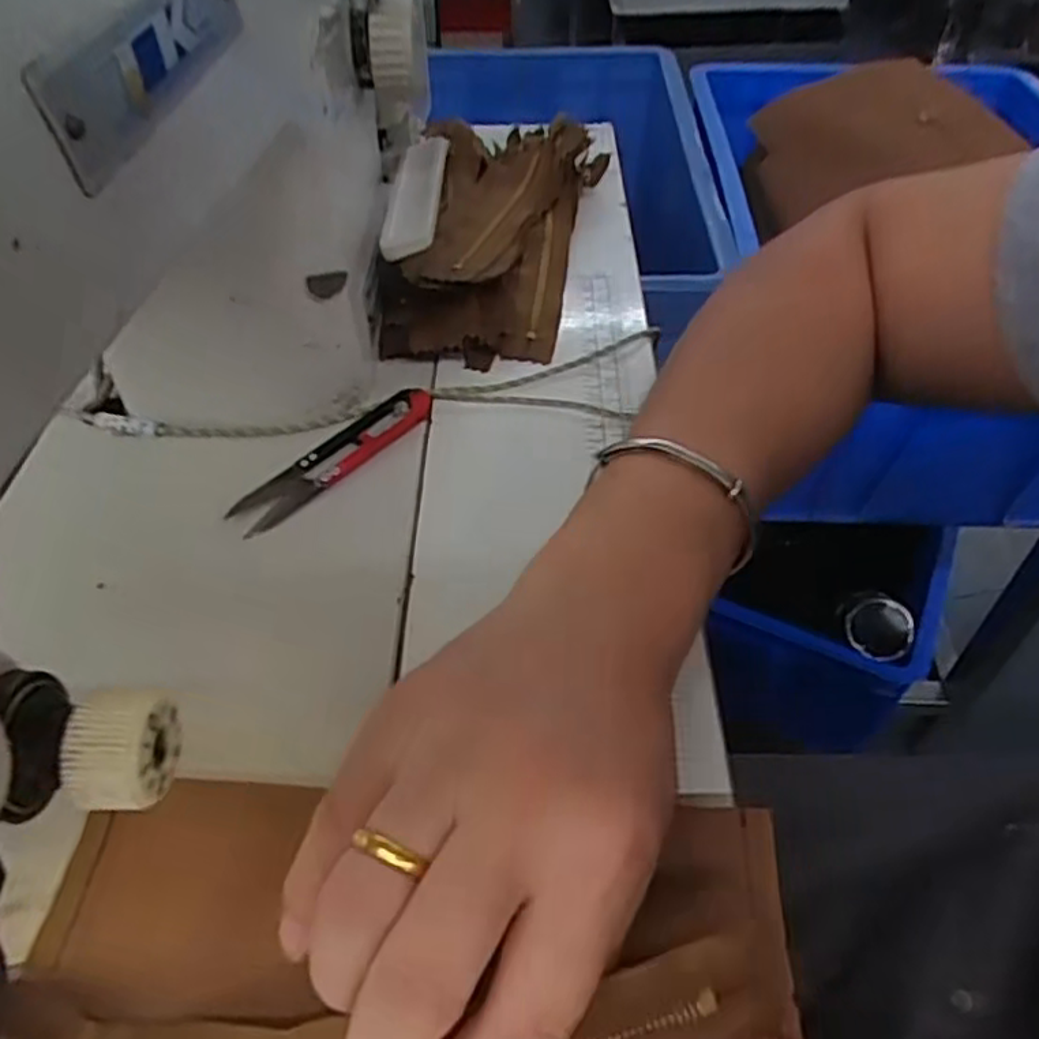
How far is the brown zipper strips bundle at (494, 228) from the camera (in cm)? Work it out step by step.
Opposite edges: (472, 127), (472, 370)
Physical size ≈ 14.4 cm
Size in pixels = 370 - 127 = 243 px
Focal length ≈ 830 px
Distance = focal length · physical size / size in pixels = 830 · 14.4 / 243 = 49.2 cm
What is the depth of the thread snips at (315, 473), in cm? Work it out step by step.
Opposite edges: (229, 520), (419, 389)
Physical size ≈ 10.2 cm
Size in pixels = √((419 - 229)² + (520 - 389)²) = 231 px
Distance = focal length · physical size / size in pixels = 830 · 10.2 / 231 = 36.6 cm
